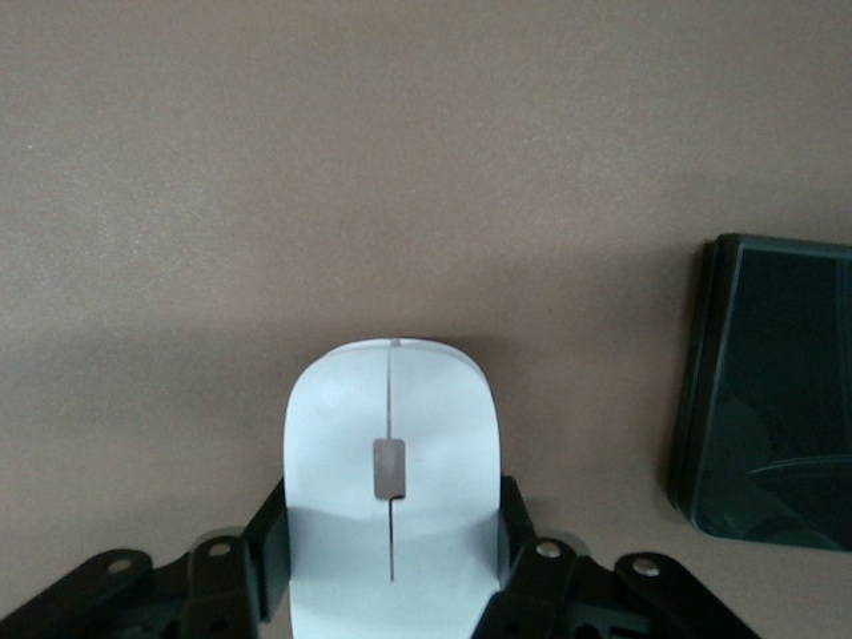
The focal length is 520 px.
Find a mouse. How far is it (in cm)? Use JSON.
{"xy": [392, 433], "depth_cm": 12.9}
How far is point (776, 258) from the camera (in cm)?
13.3
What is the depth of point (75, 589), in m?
0.099
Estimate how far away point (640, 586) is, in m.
0.101
